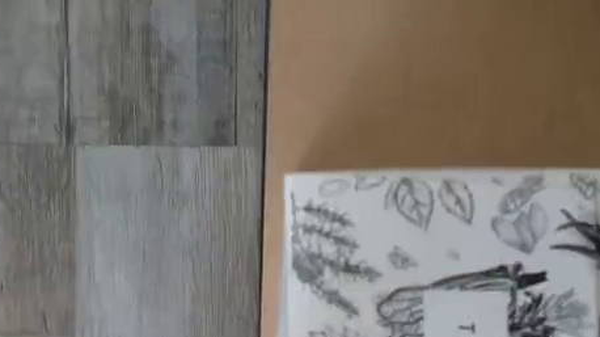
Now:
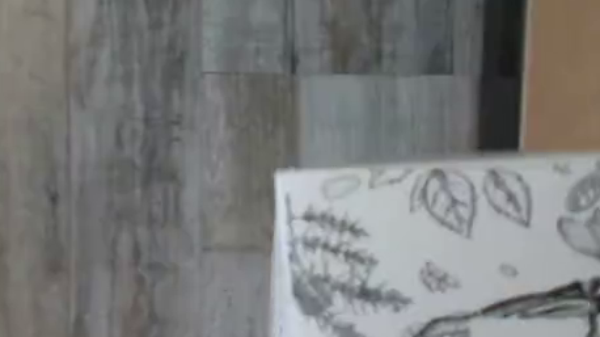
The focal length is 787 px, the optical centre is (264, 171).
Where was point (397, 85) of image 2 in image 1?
[180, 156]
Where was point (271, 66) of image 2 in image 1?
[46, 135]
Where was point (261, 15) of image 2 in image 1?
[35, 82]
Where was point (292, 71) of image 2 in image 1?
[69, 141]
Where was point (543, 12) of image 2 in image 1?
[281, 80]
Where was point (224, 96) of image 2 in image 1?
out of view
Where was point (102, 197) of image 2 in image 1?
out of view
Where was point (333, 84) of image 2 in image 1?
[112, 155]
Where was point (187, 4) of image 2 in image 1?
out of view
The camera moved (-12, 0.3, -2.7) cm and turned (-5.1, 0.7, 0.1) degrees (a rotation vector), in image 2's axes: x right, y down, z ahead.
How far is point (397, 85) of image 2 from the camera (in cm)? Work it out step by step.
Same point in image 1: (180, 156)
Lens distortion: small
With the camera's turn undone = (180, 156) rotated by (5.1, -0.7, -0.1) degrees = (170, 86)
Disparity in x = 170 - 397 = -227 px
Pixels from centre = 170 - 264 = -94 px
Depth = (focal length * move right - pixels from centre * move ahead) / disparity = (787 * (-12) - (-94) * (-2.7)) / (-227) = (-9444 - 253.8) / (-227) = -9697.8 / (-227) = 42.7 cm
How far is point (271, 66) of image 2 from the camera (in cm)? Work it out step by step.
Same point in image 1: (46, 135)
Lens distortion: small
With the camera's turn undone = (46, 135) rotated by (5.1, -0.7, -0.1) degrees = (34, 64)
Disparity in x = 34 - 271 = -237 px
Pixels from centre = 34 - 264 = -230 px
Depth = (focal length * move right - pixels from centre * move ahead) / disparity = (787 * (-12) - (-230) * (-2.7)) / (-237) = (-9444 - 621) / (-237) = -10065 / (-237) = 42.5 cm
